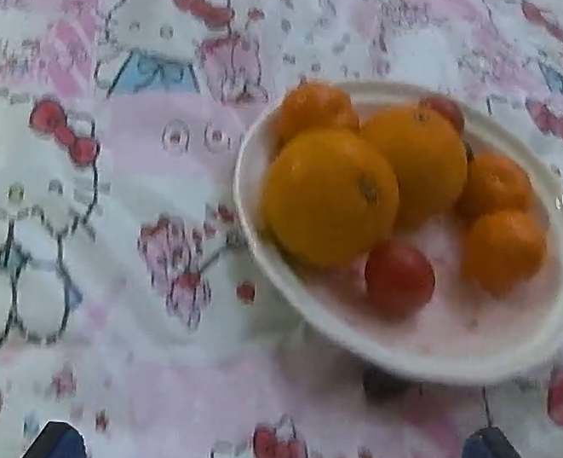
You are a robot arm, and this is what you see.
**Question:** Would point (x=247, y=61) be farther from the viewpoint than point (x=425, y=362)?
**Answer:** yep

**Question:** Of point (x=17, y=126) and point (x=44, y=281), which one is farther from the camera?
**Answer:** point (x=17, y=126)

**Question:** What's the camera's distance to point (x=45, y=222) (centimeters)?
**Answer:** 21.5

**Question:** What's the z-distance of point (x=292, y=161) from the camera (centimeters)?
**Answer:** 22.7

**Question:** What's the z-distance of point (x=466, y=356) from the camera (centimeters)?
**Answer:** 22.5

